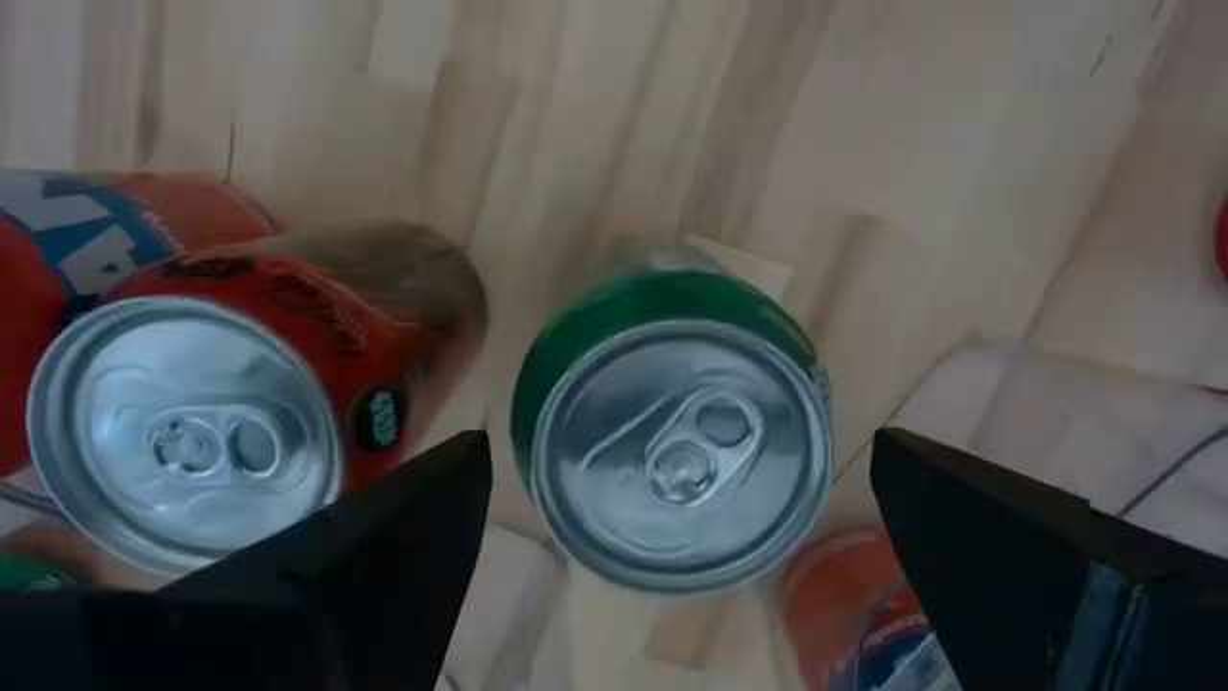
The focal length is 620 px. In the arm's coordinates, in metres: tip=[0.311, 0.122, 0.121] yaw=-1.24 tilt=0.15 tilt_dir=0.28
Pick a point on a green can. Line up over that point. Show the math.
Green can: pixel (670, 440)
Spot straight below the gripper: (675, 457)
Error right in the picture ≈ -0.001 m
Error up in the picture ≈ 0.003 m
Picture right, in the arm's axes = (cos(yaw), sin(yaw)) = (cos(-1.24), sin(-1.24)) = (0.325, -0.946)
Picture up, in the arm's axes = (-sin(yaw), cos(yaw)) = (0.946, 0.325)
Move = error right · picture right + error up · picture up = -0.001 · (0.325, -0.946) + 0.003 · (0.946, 0.325) = (0.003, 0.002) m
Target = tip + move = (0.311, 0.122) + (0.003, 0.002) = (0.314, 0.124) m
Length of the move = √(0.003² + 0.002²) = 0.004 m
Lined up already (within 0.02 m)? 0.004 < 0.02, so yes
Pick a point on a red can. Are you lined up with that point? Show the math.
Red can: pixel (212, 423)
Spot straight below the gripper: (675, 457)
Error right in the picture ≈ -0.081 m
Error up in the picture ≈ 0.007 m
Picture right, in the arm's axes = (cos(yaw), sin(yaw)) = (cos(-1.24), sin(-1.24)) = (0.325, -0.946)
Picture up, in the arm's axes = (-sin(yaw), cos(yaw)) = (0.946, 0.325)
Move = error right · picture right + error up · picture up = -0.081 · (0.325, -0.946) + 0.007 · (0.946, 0.325) = (-0.020, 0.079) m
Target = tip + move = (0.311, 0.122) + (-0.020, 0.079) = (0.291, 0.201) m
Length of the move = √((-0.020)² + 0.079²) = 0.081 m
Lined up (within 0.02 m)? 0.081 ≥ 0.02, so no
